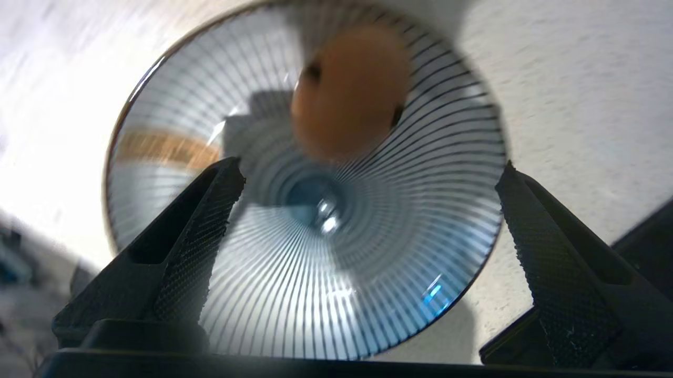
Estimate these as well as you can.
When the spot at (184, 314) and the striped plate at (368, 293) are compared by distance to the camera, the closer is the spot at (184, 314).
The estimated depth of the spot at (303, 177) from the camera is 176 mm.
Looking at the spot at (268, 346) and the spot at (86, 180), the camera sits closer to the spot at (86, 180).
